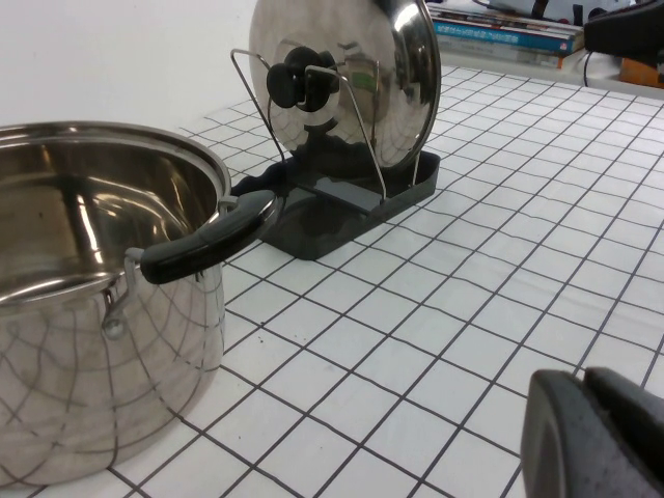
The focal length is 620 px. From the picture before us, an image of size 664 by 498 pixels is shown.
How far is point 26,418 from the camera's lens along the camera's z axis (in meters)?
0.306

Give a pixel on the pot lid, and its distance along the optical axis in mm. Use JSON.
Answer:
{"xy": [347, 77], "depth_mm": 520}

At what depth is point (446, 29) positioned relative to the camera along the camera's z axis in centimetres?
114.9

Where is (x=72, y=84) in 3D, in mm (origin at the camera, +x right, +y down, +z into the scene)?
(-270, -183, 667)

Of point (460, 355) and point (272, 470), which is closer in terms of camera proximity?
point (272, 470)

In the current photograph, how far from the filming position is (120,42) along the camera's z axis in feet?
2.285

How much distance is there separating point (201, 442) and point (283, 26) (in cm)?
35.3

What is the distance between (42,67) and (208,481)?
477 mm

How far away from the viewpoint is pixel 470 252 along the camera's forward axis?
55.2 centimetres

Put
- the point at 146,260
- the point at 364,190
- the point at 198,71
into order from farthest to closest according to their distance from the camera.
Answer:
the point at 198,71 → the point at 364,190 → the point at 146,260

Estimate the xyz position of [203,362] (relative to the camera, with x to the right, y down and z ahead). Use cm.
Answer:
(-7.5, 6.3, 37.8)

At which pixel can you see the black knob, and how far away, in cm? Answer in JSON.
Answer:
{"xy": [300, 81], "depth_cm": 52.5}

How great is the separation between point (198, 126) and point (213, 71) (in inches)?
3.01

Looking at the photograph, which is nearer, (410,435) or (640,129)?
(410,435)

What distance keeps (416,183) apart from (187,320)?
1.193ft

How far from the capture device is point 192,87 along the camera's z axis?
0.814 meters

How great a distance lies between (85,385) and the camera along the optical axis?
1.013ft

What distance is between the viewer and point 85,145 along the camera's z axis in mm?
440

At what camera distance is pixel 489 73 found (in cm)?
102.3
